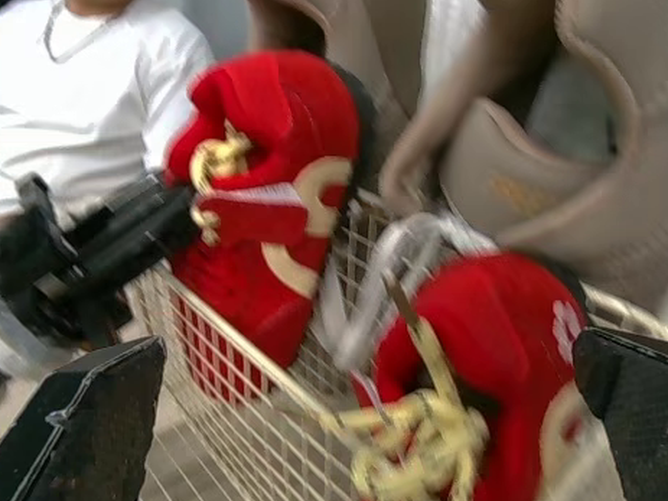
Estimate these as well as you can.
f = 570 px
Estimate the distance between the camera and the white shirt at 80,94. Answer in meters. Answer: Approx. 0.925 metres
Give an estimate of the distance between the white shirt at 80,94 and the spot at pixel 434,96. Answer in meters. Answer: Approx. 0.878 metres
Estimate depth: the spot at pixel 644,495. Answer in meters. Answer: Approx. 0.080 metres
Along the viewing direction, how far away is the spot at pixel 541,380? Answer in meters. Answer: Approx. 0.141 metres
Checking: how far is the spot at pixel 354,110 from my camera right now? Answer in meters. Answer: Approx. 0.226 metres
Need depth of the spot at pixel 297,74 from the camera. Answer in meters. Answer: Approx. 0.211 metres
